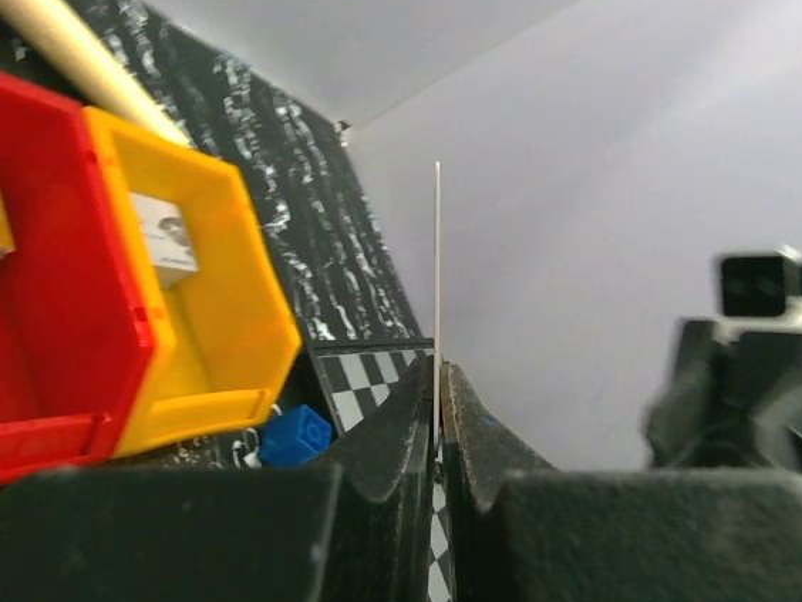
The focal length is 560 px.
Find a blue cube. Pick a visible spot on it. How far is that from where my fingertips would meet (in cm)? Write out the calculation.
Where the fingertips would meet: at (437, 374), depth ≈ 14.9 cm
Blue cube: at (295, 436), depth ≈ 39.8 cm
Ahead = object depth − fingertip depth = 39.8 − 14.9 = 24.9 cm
Right of the fingertips ≈ -10.5 cm
Down from the fingertips ≈ 7.5 cm
Distance = √(ahead² + right² + down²) = √(24.9² + (-10.5)² + 7.5²) = 28.0 cm
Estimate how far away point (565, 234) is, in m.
0.789
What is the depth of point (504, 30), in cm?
83.8
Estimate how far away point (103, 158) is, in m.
0.287
